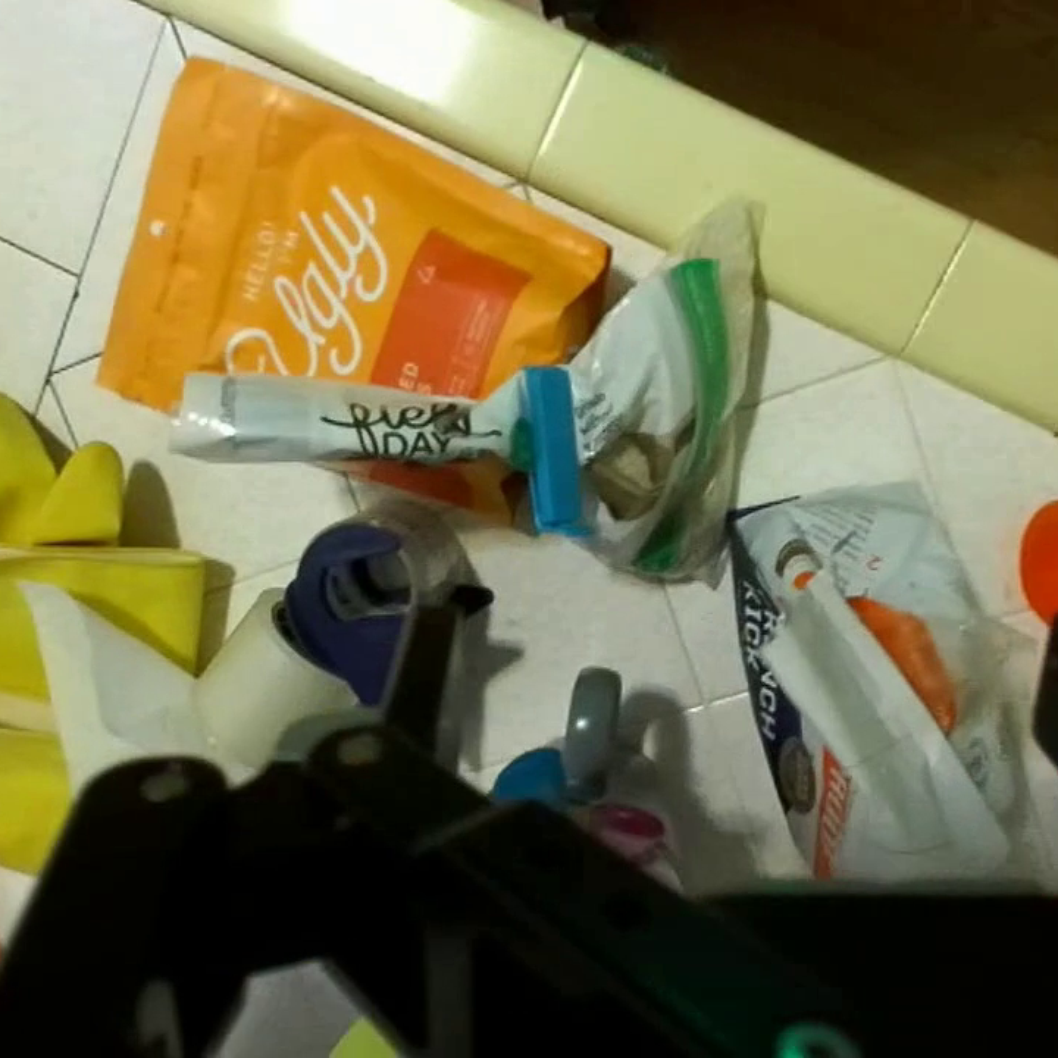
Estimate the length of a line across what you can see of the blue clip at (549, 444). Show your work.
Real span ≈ 5.7 cm
Edges: (539, 366), (562, 535)
Span in pixels = √((562 - 539)² + (535 - 366)²) = 171 px
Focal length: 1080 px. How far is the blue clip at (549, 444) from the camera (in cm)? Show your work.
Distance = focal length · real span / span in pixels = 1080 · 5.7 / 171 = 36.0 cm
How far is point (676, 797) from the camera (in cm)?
45.2
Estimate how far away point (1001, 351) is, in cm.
39.5
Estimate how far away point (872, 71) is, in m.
1.202
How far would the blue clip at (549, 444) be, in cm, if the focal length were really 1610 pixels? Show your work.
Distance = focal length · real span / span in pixels = 1610 · 5.7 / 171 = 53.7 cm
